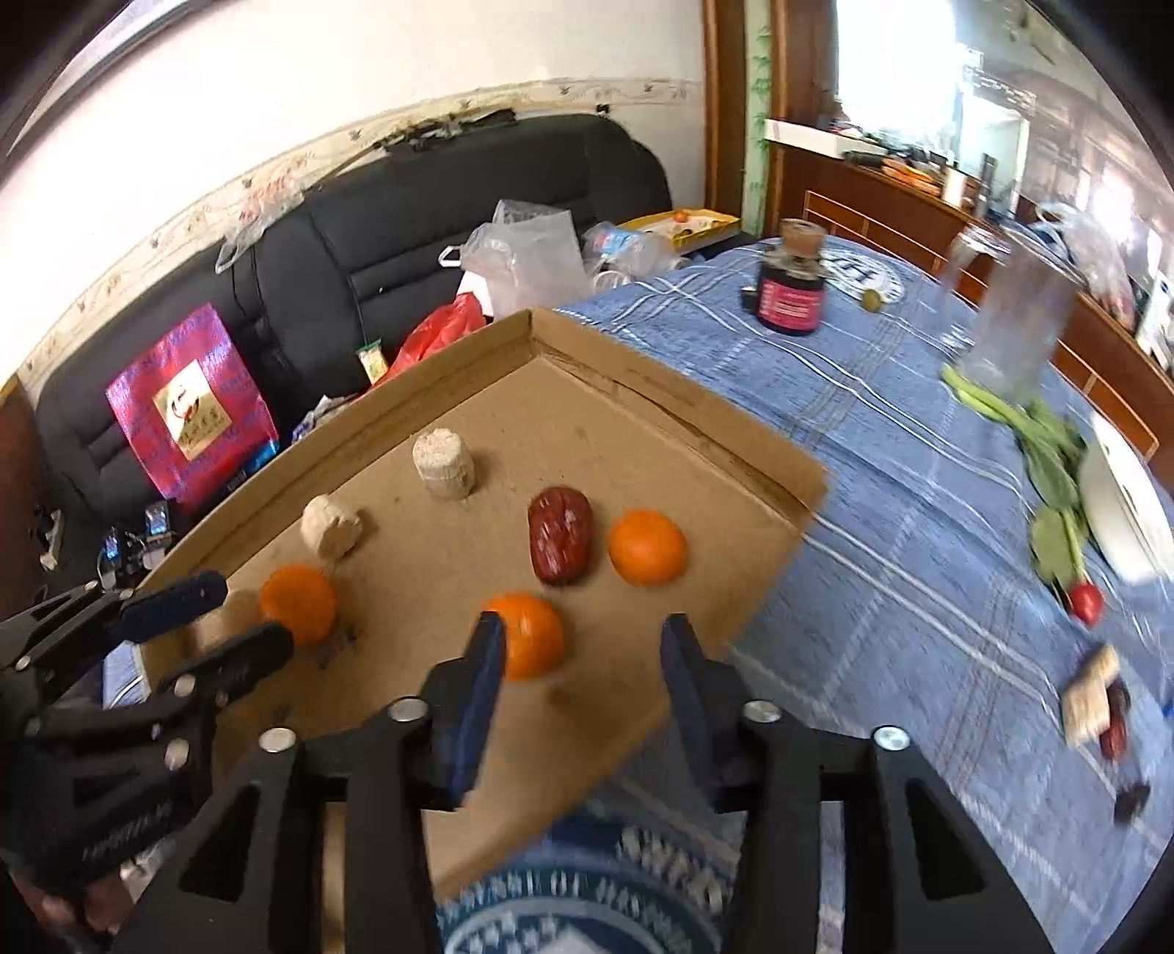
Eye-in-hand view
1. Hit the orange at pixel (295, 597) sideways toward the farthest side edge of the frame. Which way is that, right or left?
right
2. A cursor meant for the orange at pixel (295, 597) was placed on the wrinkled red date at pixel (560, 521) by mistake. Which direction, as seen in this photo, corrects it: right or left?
left
